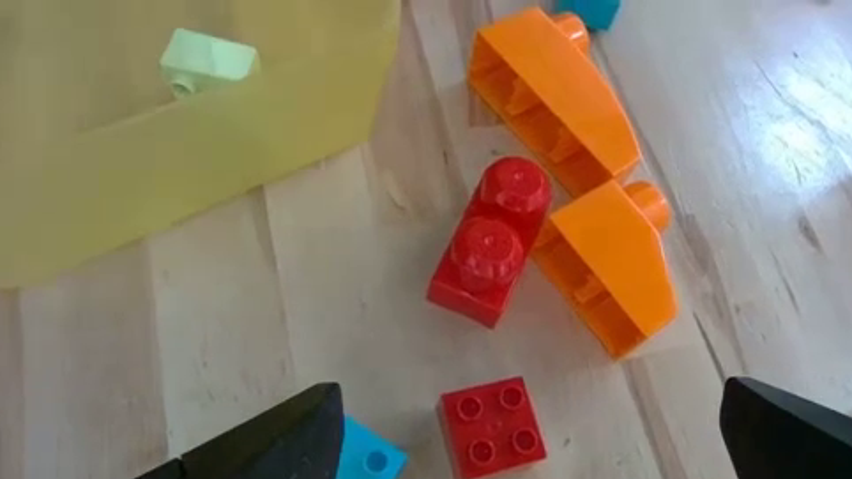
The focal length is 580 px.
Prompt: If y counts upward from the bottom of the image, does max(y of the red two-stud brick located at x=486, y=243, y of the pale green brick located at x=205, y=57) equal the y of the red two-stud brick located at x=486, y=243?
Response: no

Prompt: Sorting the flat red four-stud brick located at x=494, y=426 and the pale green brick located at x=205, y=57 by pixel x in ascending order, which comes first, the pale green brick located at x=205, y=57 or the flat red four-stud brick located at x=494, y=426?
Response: the pale green brick

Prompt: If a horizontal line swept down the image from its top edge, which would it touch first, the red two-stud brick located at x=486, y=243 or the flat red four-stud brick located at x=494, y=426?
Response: the red two-stud brick

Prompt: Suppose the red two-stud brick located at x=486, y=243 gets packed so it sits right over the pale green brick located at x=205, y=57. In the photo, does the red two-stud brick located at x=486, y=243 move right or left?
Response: left

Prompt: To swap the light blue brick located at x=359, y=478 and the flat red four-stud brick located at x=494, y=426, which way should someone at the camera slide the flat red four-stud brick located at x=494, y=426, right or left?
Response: left

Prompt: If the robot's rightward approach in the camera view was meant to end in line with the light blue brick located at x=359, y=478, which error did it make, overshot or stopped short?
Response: overshot

